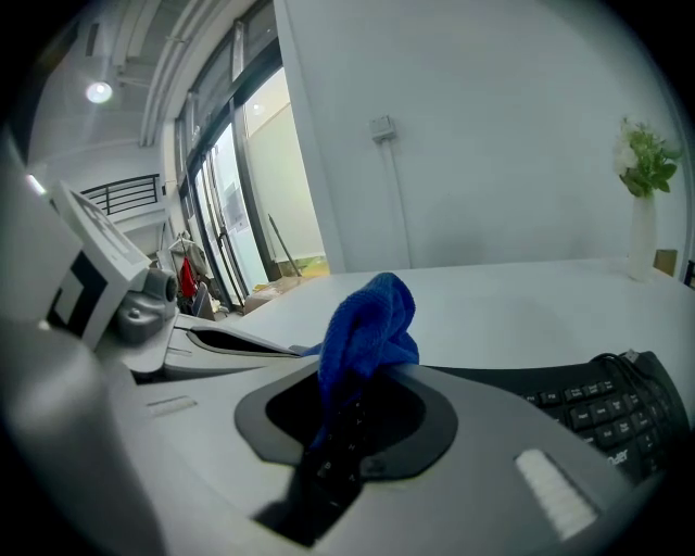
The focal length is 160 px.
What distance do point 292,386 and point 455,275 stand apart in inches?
17.01

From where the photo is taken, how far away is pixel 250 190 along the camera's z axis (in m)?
1.288

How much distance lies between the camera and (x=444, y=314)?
0.817ft

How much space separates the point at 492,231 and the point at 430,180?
10.71 inches

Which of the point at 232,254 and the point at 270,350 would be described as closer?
the point at 270,350

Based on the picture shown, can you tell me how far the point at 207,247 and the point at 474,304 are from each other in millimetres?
3131

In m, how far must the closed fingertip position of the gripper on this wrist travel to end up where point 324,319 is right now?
0.233

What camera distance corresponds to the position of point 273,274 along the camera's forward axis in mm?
1501

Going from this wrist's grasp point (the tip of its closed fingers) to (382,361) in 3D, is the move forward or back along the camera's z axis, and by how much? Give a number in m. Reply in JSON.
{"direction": "back", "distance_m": 0.024}

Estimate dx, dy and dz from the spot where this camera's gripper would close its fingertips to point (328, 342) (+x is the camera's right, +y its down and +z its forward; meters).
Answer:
(-0.003, -0.022, -0.034)

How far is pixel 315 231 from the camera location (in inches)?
45.55

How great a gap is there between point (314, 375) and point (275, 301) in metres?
0.477

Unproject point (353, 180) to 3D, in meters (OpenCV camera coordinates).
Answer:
(0.011, -0.373, 0.595)

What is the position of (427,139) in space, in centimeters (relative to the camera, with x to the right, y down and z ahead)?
(25.8, -45.8, 43.0)

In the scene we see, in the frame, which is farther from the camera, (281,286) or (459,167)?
(281,286)

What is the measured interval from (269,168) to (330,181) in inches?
35.84

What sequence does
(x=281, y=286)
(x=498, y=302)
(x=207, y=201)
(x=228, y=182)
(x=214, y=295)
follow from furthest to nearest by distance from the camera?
(x=214, y=295), (x=207, y=201), (x=228, y=182), (x=281, y=286), (x=498, y=302)

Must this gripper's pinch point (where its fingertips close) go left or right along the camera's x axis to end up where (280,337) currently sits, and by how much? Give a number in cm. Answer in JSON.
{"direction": "left", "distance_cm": 12.8}

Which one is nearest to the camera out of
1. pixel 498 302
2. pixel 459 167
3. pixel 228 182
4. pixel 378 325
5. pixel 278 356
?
pixel 378 325

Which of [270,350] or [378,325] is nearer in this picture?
[378,325]

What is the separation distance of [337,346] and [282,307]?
0.407 metres

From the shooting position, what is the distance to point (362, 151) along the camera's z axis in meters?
0.536

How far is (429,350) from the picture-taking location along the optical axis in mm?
189

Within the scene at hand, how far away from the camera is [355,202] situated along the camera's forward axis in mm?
625

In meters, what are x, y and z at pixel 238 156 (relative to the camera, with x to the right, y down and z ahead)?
(-1.056, -1.116, 1.167)

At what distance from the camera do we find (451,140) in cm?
39.7

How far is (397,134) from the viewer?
0.462 m
